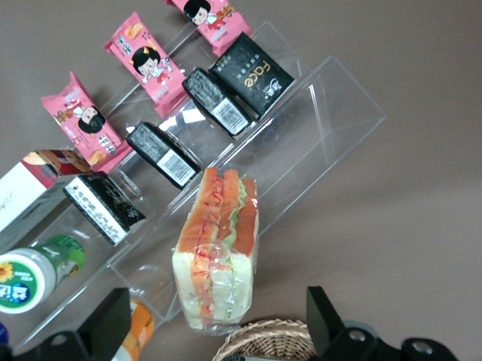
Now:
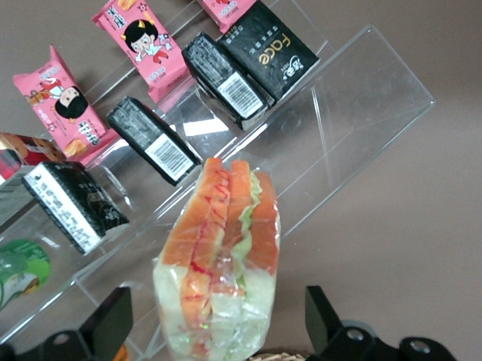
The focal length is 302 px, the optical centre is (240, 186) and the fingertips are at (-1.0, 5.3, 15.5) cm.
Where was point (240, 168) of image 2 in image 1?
[230, 177]
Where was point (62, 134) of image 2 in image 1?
[85, 147]
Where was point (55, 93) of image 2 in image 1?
[78, 112]
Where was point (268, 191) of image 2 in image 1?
[251, 194]
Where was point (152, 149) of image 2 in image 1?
[162, 162]
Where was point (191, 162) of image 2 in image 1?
[193, 170]
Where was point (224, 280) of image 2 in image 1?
[218, 261]
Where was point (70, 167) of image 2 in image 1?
[98, 177]
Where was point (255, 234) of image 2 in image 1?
[239, 229]
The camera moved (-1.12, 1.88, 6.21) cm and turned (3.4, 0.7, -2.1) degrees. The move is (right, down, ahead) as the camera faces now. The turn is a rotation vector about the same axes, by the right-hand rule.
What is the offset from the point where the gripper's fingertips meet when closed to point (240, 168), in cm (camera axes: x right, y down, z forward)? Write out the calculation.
Same point in image 1: (230, 177)
Lens distortion: small
With the camera's turn undone = (230, 177) rotated by (-3.4, -0.7, 2.1) degrees = (226, 194)
Shift in y = 194 - 168 = 26 px
Pixels from centre = 194 - 186 = 8 px
Depth = (focal length * move down - pixels from centre * move ahead) / shift = (302 * 1.88 - 8 * 6.21) / 26 = (567.76 - 49.68) / 26 = 518.08 / 26 = 19.9 cm
Right of the camera = (x - centre x) * depth / focal length = (240 - 240) * 19.9 / 302 = 0.0 cm
Down from the camera = (y - centre y) * depth / focal length = (168 - 186) * 19.9 / 302 = -1.2 cm
From the fingertips = (right, down, depth) - fingertips = (0.0, -1.2, 19.9) - (-1.0, 5.3, 15.5) = (1.0, -6.5, 4.4) cm
Between the fingers? no
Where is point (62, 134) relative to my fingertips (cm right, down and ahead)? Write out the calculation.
Same point in image 1: (85, 147)
Lens distortion: small
With the camera's turn undone = (85, 147) rotated by (-3.4, -0.7, 2.1) degrees = (83, 159)
Shift in y = 159 - 134 = 25 px
Pixels from centre = 159 - 186 = -27 px
Depth = (focal length * move down - pixels from centre * move ahead) / shift = (302 * 1.88 - (-27) * 6.21) / 25 = (567.76 - (-167.67)) / 25 = 735.43 / 25 = 29.4 cm
Right of the camera ~ -17.5 cm
Down from the camera ~ -5.1 cm
From the fingertips = (right, down, depth) - fingertips = (-17.5, -5.1, 29.4) - (-1.0, 5.3, 15.5) = (-16.5, -10.4, 13.9) cm
Between the fingers? no
